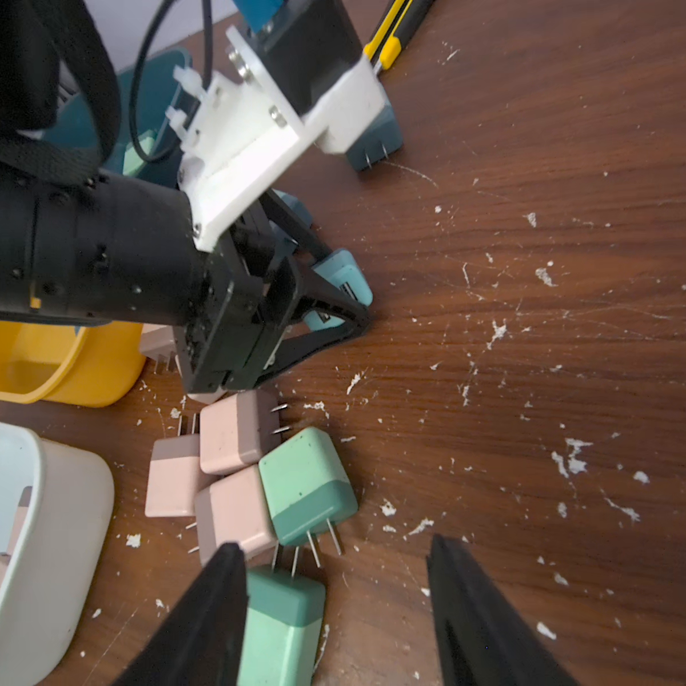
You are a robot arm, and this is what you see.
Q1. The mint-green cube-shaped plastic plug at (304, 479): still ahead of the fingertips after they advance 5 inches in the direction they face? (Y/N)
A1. N

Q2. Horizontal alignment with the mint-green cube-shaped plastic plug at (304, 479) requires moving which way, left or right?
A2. Going by the photo, left.

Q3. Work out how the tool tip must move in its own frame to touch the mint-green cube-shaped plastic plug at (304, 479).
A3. Shift 0.5 inches to the left, 2.6 inches down and 3.7 inches forward.

